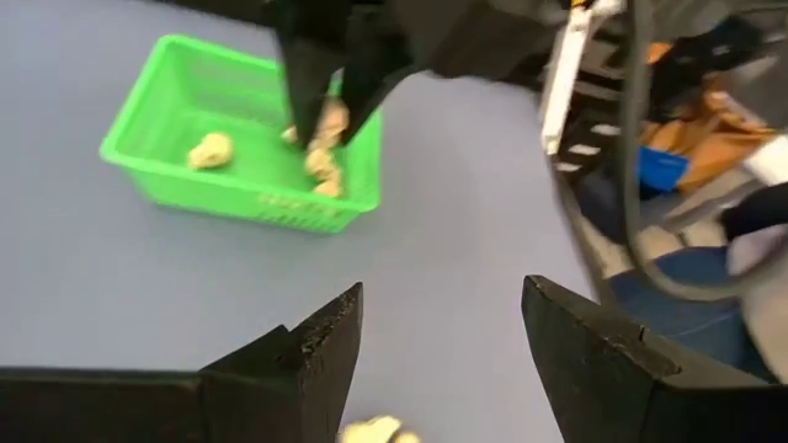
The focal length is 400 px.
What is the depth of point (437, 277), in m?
0.31
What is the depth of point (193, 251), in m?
0.25
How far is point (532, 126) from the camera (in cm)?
46.8
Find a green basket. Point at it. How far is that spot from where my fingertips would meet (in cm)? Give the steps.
Where the fingertips would meet: pixel (434, 295), depth ~ 11.0 cm
Green basket: pixel (209, 90), depth ~ 29.5 cm
Ahead = object depth - fingertip depth = 29.5 - 11.0 = 18.5 cm
Right of the fingertips ~ -15.0 cm
Down from the fingertips ~ -12.0 cm
Straight-line distance = sqrt(ahead**2 + right**2 + down**2) = sqrt(18.5**2 + (-15.0)**2 + (-12.0)**2) = 26.7 cm
